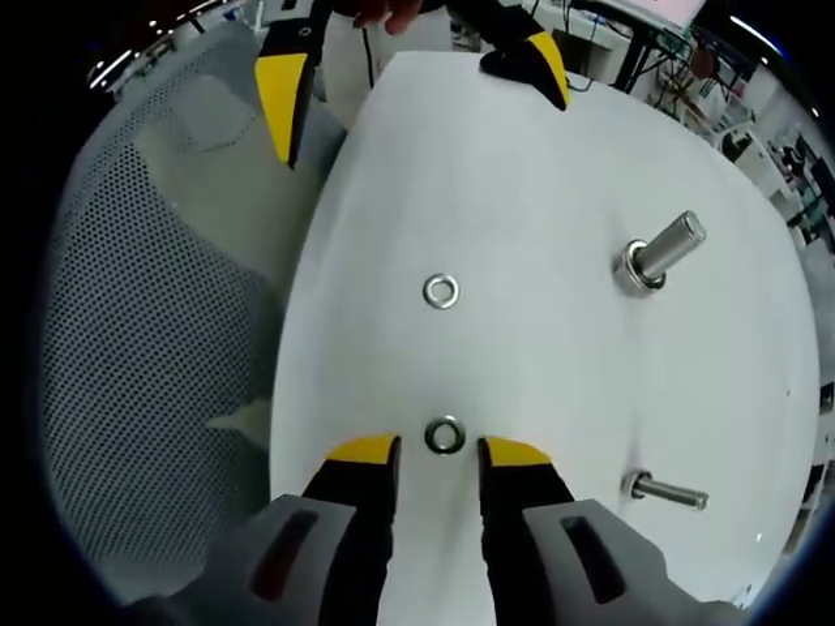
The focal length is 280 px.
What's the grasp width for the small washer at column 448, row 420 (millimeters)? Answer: 20
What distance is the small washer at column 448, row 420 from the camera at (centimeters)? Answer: 12.8
